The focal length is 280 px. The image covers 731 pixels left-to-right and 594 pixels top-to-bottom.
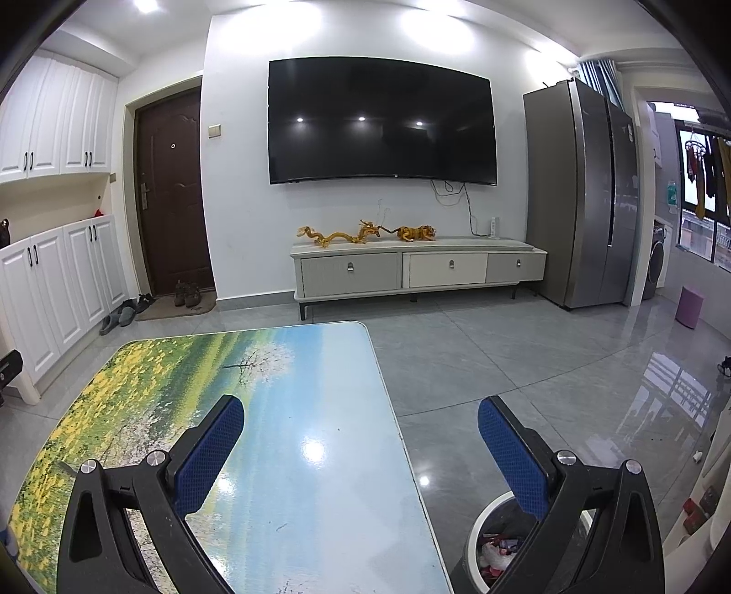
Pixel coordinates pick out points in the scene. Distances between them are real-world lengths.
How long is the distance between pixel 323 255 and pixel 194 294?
125.0cm

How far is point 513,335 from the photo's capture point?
1431mm

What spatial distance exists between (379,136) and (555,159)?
4.313ft

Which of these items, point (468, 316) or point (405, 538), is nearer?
point (405, 538)

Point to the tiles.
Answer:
(661, 449)

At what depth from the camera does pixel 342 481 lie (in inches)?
9.67

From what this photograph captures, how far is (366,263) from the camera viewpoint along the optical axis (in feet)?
5.252

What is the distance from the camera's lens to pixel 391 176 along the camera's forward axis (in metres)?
1.623

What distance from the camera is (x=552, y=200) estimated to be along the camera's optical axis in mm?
1616

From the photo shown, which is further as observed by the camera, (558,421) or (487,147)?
(487,147)

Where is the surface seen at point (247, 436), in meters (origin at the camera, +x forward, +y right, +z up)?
(0.299, -0.137, -0.142)

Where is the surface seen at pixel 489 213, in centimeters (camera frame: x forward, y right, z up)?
(189.0, 98.0, 80.1)

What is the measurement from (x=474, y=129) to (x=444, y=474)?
6.688 feet

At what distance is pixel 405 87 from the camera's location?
1.352 metres

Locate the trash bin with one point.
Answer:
(491, 548)

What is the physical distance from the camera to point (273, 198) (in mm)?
1619

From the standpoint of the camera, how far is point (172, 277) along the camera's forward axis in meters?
2.245

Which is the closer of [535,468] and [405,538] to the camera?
[535,468]

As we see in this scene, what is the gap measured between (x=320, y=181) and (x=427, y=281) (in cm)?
93.5
